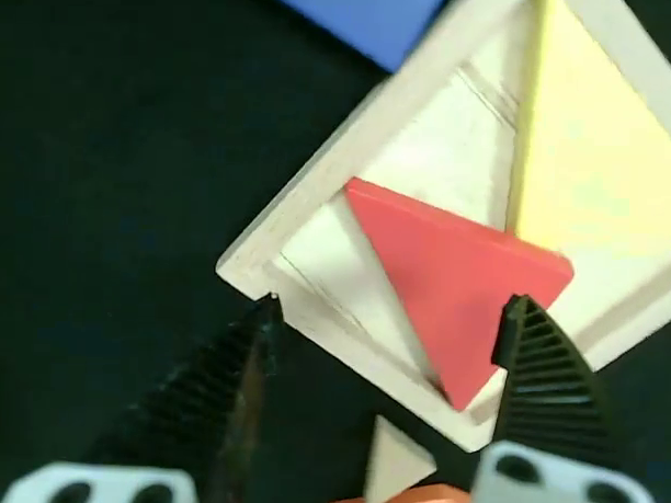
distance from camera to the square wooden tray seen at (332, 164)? 13.6 centimetres.
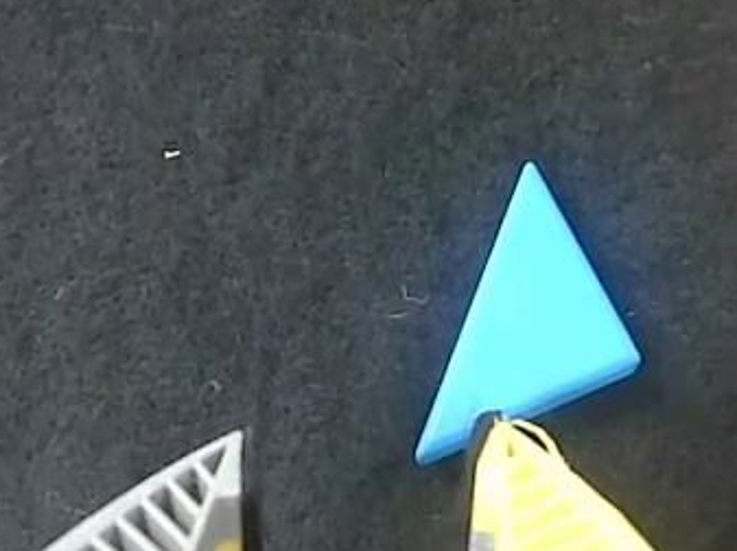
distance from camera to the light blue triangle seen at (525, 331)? 14.2 centimetres.
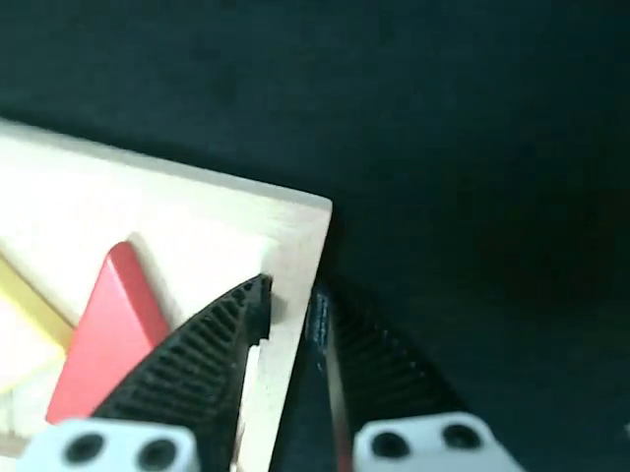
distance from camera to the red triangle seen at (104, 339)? 13.7 centimetres.
